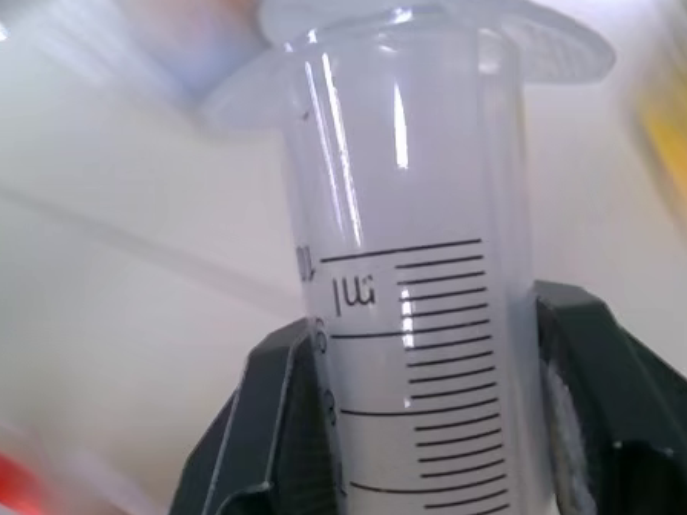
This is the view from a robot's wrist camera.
The distance separating the surface at (368, 3) and the surface at (420, 11) is roughly 0.3 in.
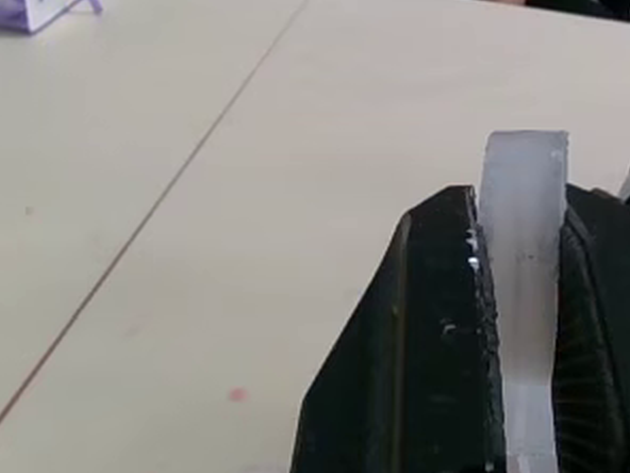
The distance separating the surface at (107, 209) and the surface at (496, 405) is roughly 14.4 in.
